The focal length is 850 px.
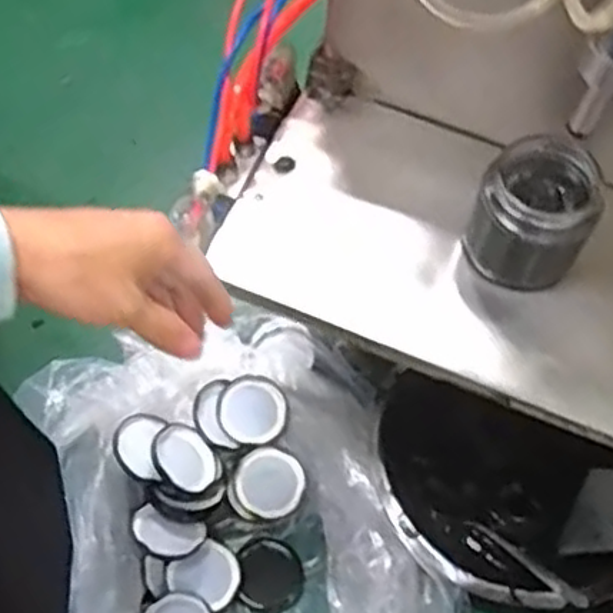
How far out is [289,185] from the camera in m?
0.568

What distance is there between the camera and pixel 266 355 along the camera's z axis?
2.696 feet

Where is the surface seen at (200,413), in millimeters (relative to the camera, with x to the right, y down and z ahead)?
(-96, 98, 761)

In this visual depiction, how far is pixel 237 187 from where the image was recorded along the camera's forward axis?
56.3cm

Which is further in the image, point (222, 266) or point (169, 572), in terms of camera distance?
point (169, 572)

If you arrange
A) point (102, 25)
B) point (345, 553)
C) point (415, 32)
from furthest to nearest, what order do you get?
point (102, 25) > point (345, 553) > point (415, 32)

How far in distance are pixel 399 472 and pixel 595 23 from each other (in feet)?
1.646

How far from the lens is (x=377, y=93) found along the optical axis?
59.9cm

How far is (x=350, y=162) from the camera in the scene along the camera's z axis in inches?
23.25

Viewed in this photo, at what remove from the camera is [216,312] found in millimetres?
467

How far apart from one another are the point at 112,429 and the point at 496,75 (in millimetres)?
415

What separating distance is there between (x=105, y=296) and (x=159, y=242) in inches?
1.64

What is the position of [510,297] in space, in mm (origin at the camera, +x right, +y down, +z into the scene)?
(127, -4, 540)

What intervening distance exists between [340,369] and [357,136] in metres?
0.265

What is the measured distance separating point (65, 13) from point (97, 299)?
2.715 feet

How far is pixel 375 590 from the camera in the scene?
2.268ft

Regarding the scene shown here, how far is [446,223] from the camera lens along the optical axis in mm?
592

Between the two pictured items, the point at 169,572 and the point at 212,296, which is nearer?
the point at 212,296

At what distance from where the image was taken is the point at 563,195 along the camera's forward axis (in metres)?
0.497

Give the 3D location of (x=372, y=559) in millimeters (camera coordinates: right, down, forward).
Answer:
(55, 211, 692)

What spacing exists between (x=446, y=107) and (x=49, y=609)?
41.3 cm

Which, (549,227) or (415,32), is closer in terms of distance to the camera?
(549,227)

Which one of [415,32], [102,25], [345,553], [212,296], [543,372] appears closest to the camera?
[212,296]
